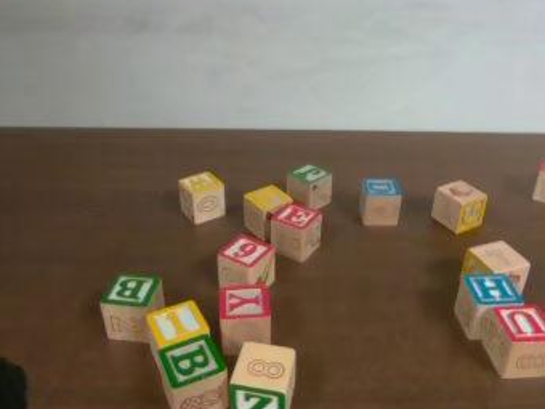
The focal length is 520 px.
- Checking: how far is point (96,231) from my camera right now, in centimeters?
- Looks like 44.0 cm.
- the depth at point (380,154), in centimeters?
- I'd estimate 56.7 cm.
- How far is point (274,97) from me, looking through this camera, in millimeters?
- 602 mm, roughly.
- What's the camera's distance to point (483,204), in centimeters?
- I'd estimate 43.2 cm.
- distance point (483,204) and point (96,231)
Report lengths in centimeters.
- It comes to 32.5 cm.
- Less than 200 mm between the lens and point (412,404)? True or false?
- False.
